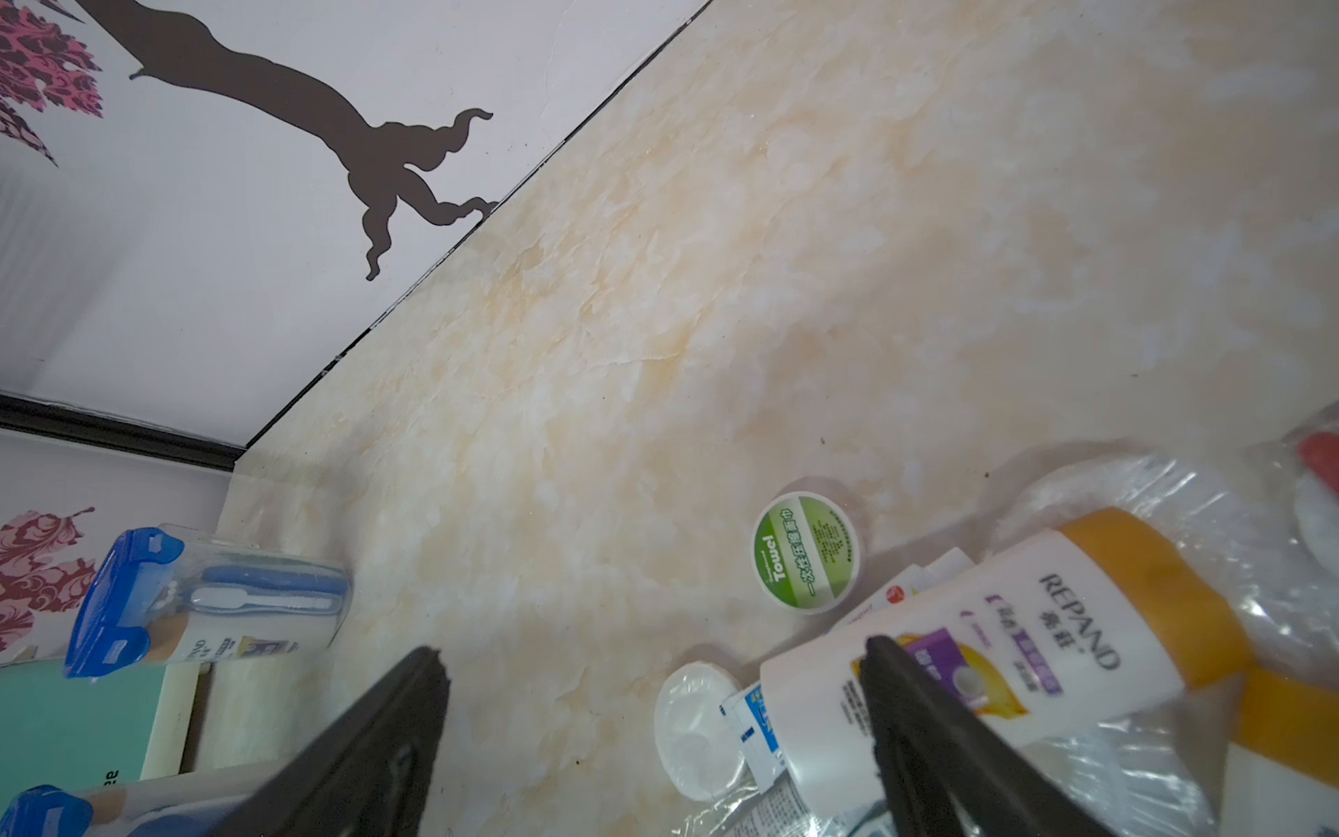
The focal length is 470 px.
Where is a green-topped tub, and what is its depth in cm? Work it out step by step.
Location: (806, 550)
Edge pixels: (778, 601), (834, 503)
Span in the image = √((834 - 778)² + (601 - 503)²) = 113 px
Physical span ≈ 4.7 cm
Distance = focal length · physical span / span in the image = 470 · 4.7 / 113 = 19.5 cm
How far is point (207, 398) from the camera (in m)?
0.67
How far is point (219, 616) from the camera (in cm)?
33.9
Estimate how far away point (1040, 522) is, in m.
0.17
